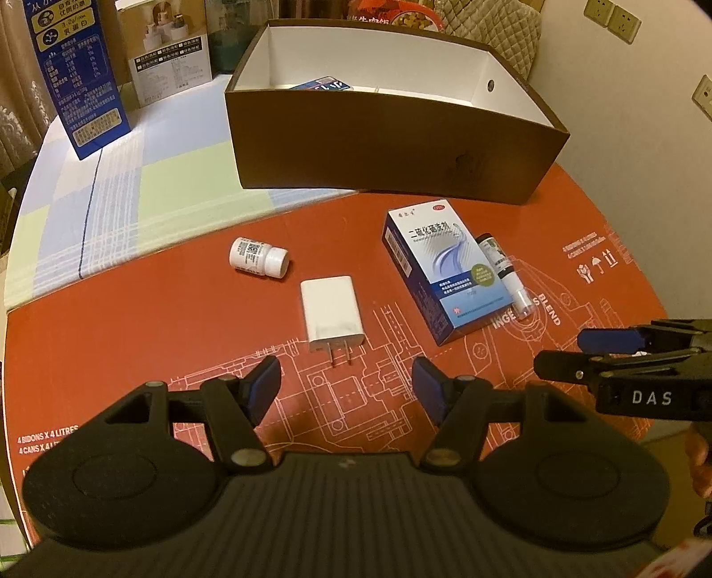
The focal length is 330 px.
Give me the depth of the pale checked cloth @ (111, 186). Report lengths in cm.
Approximately 32.2cm
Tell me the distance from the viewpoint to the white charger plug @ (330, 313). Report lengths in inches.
Approximately 9.7in
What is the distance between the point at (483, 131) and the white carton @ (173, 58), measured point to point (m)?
Approximately 0.460m
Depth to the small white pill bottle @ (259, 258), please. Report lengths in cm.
Approximately 26.9cm
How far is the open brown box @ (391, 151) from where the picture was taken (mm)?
Approximately 300mm
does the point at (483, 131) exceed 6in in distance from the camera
Yes
